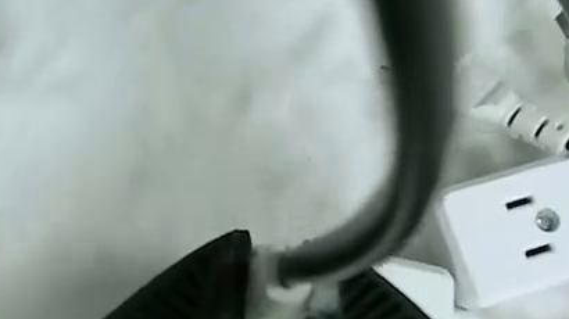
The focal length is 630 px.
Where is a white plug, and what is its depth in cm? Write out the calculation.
Pixel: (541, 225)
Edges: (521, 168), (556, 285)
Span in pixels = √((556 - 521)² + (285 - 168)²) = 122 px
Real span ≈ 2.9 cm
Distance from the camera = focal length · real span / span in pixels = 630 · 2.9 / 122 = 15.0 cm
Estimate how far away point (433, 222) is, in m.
0.156
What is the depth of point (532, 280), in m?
0.147
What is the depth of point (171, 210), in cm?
17.4
